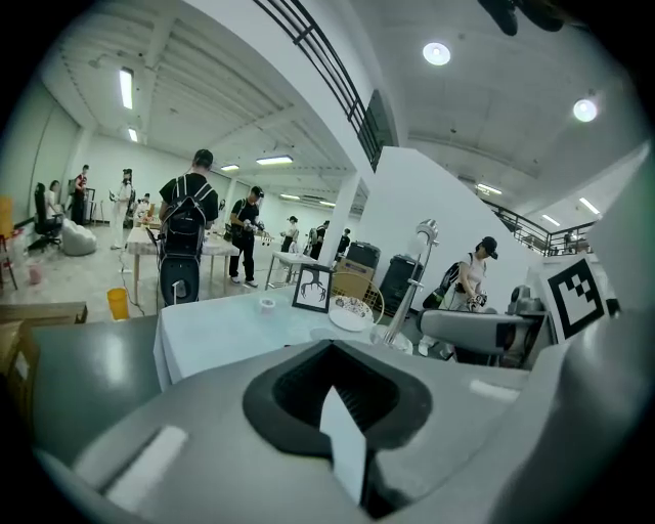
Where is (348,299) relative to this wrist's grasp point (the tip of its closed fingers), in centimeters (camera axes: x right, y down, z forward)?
(14.3, 22.2, 105.2)

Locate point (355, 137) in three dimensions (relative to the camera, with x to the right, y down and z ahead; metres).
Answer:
(0.438, -2.063, 2.103)

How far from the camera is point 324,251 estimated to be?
282.9 cm

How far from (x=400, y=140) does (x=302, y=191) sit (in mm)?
3491

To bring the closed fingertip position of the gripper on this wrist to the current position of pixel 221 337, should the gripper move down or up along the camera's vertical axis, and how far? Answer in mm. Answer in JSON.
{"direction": "down", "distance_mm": 124}

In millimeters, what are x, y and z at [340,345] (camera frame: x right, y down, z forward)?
(8, 55, 96)

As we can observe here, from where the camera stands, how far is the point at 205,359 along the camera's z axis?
23.0 centimetres

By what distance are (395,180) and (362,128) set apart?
1.260 meters

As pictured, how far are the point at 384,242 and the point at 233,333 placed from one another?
121.71 inches

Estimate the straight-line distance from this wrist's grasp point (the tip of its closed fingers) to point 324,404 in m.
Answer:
0.247

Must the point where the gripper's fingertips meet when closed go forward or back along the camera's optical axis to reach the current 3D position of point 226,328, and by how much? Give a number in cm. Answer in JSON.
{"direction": "forward", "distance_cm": 23.3}

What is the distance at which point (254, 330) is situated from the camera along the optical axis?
38.0 cm

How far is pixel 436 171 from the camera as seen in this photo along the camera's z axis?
256.2 cm

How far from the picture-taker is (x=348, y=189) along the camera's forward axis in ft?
8.721

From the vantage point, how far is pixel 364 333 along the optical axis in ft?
1.750

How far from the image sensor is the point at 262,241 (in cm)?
386.0

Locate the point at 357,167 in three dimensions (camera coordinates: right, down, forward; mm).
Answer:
(520, -1737, 2502)

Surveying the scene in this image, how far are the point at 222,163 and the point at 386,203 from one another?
4.963 metres

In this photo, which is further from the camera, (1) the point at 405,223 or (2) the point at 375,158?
(2) the point at 375,158

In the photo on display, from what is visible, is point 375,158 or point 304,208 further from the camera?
point 304,208

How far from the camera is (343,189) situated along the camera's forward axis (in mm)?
2689

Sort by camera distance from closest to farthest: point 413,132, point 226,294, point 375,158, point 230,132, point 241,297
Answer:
point 241,297
point 226,294
point 230,132
point 375,158
point 413,132

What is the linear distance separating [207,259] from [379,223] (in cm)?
366.4

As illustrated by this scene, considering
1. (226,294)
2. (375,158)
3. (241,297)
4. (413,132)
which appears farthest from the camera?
(413,132)

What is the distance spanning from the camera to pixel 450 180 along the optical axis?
97.39 inches

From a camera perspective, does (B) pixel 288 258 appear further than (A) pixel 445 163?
No

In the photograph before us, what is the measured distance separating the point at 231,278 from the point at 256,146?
2881mm
